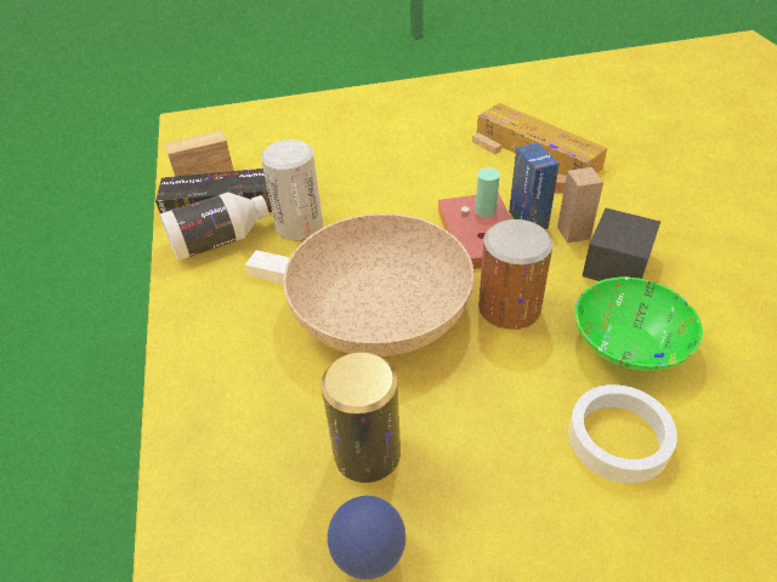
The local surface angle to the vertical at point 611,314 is 55°.
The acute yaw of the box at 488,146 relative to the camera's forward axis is 37°.
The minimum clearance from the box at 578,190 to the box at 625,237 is 8 mm.
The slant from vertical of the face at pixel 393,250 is 47°.
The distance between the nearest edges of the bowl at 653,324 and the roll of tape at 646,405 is 21 mm.
